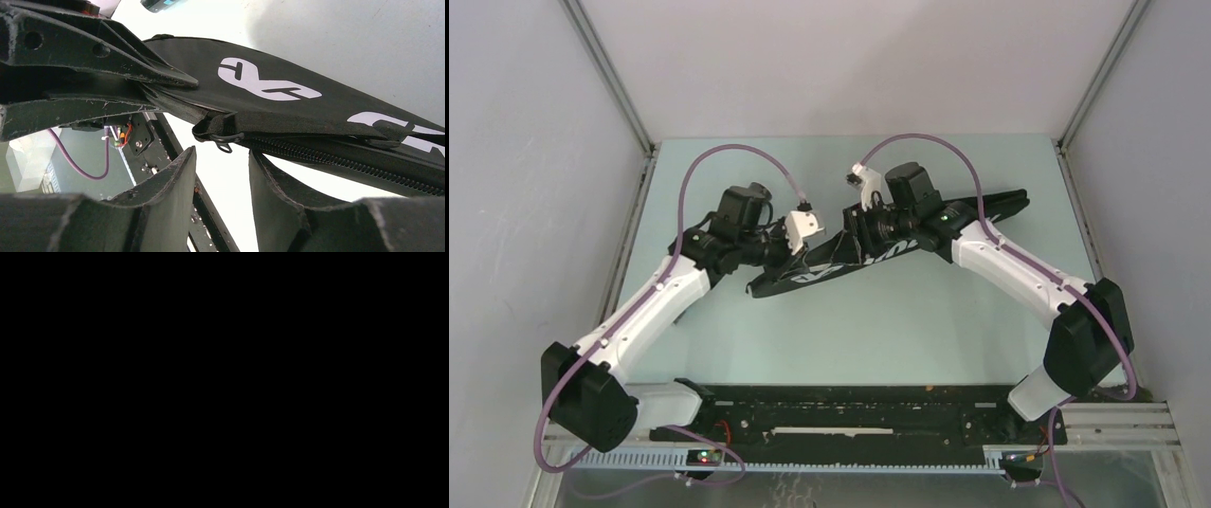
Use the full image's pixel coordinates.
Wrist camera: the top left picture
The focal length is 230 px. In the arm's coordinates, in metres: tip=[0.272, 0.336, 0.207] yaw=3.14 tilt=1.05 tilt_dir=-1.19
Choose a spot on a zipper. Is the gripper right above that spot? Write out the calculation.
Zipper: pixel (314, 153)
Going straight down, the gripper lands at: (299, 144)
Error right in the image: about 0.056 m
Error up in the image: about 0.000 m
Image right, in the arm's axes = (cos(yaw), sin(yaw)) = (cos(3.14), sin(3.14)) = (-1.000, 0.002)
Image up, in the arm's axes = (-sin(yaw), cos(yaw)) = (-0.002, -1.000)
Move = error right * image right + error up * image up = 0.056 * (-1.000, 0.002) + 0.000 * (-0.002, -1.000) = (-0.056, 0.000) m
New position = tip + move = (0.272, 0.336) + (-0.056, 0.000) = (0.216, 0.336) m
Distance to move = sqrt((-0.056)^2 + 0.000^2) = 0.056 m
Lined up (within 0.02 m)? 0.056 >= 0.02, so no
